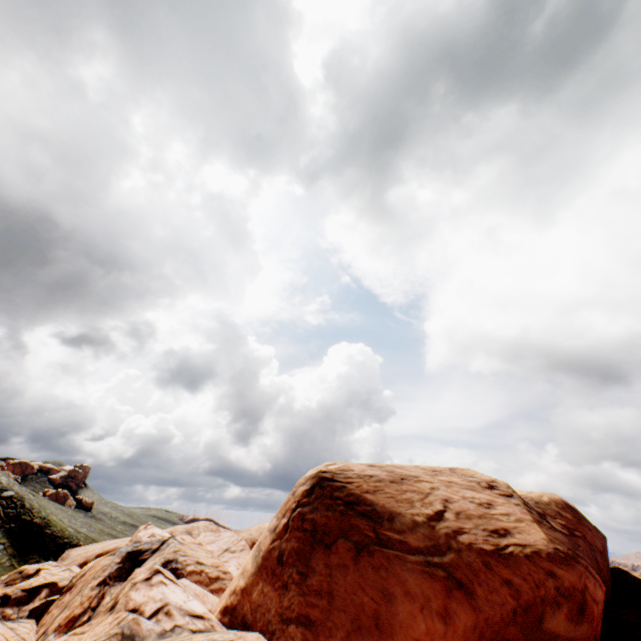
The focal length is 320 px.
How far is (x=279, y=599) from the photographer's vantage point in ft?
29.2

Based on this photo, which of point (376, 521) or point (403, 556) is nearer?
point (403, 556)

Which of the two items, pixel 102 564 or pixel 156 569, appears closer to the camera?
pixel 156 569

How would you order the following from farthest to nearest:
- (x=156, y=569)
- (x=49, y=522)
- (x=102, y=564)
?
1. (x=49, y=522)
2. (x=102, y=564)
3. (x=156, y=569)

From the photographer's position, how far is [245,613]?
31.1ft

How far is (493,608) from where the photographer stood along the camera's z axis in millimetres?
7684

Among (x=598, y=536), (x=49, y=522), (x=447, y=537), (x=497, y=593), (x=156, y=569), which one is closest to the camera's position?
(x=497, y=593)

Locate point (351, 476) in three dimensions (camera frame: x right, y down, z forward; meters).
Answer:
(1.06, 5.41, 11.12)

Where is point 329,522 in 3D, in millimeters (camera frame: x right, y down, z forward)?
(252, 5982, 9500)

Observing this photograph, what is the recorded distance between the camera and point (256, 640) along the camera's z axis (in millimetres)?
7922

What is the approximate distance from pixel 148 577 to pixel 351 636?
738 centimetres

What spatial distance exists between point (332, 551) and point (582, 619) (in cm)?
657

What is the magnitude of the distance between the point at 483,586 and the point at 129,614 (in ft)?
31.9

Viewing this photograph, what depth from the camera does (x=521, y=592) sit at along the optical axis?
793cm

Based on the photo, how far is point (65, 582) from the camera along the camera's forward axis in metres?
20.8

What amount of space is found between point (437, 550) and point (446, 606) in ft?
3.96

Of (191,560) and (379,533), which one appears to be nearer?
(379,533)

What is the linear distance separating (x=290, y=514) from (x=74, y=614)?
14.9m

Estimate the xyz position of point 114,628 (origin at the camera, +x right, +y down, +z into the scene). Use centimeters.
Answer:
(-566, 848, 882)

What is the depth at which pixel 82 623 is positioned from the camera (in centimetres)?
1537

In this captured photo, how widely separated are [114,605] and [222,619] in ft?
12.3

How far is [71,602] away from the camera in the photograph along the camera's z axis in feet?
55.8

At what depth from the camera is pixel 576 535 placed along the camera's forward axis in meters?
14.8
